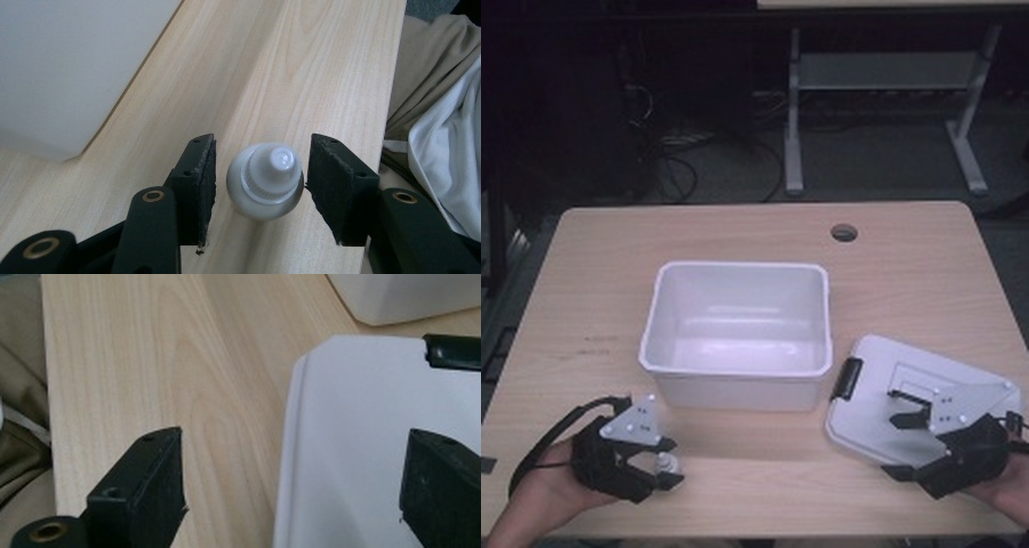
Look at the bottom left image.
<question>How far off is the point at (274,447) from whoever took this picture in millimeters? A rough figure will do.</question>
<answer>Close to 171 millimetres.</answer>
<question>Estimate depth: the white lid at (376,505). [millimeters] A rough figure will do.</question>
<answer>Estimated at 128 millimetres.</answer>
<question>Let me know the depth of the point at (387,331). [millimeters] A rough figure will do.</question>
<answer>Maybe 204 millimetres.</answer>
<question>How far away does the point at (389,316) sit from the point where this was shot in millimeters? A rough figure will do.</question>
<answer>It's roughly 193 millimetres from the lens.</answer>
